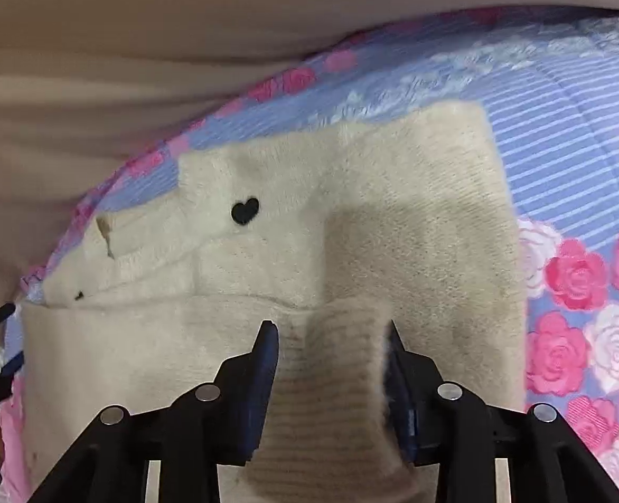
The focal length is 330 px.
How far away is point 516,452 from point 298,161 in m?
0.167

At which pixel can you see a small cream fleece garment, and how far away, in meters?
(324,222), 0.156 meters

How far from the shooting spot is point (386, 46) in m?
0.196

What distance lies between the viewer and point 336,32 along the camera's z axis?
198 mm

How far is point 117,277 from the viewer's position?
0.759ft

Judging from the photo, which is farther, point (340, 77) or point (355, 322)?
point (340, 77)

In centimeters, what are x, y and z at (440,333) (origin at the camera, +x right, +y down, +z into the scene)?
(5.0, 3.1, 11.5)

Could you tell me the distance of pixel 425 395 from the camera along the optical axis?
76 millimetres

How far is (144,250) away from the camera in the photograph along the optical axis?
0.734ft

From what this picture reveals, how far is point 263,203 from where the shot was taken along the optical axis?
7.16 inches

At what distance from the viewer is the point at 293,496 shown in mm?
102

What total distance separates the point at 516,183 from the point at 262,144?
146mm

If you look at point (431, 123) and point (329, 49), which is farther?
point (329, 49)

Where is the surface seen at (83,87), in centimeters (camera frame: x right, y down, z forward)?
(-19.0, -13.6, 19.8)

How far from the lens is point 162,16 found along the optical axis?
0.167 m

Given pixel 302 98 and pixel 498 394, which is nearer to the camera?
pixel 498 394

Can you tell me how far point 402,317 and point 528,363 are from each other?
0.190ft

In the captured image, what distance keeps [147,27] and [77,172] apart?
0.206 meters
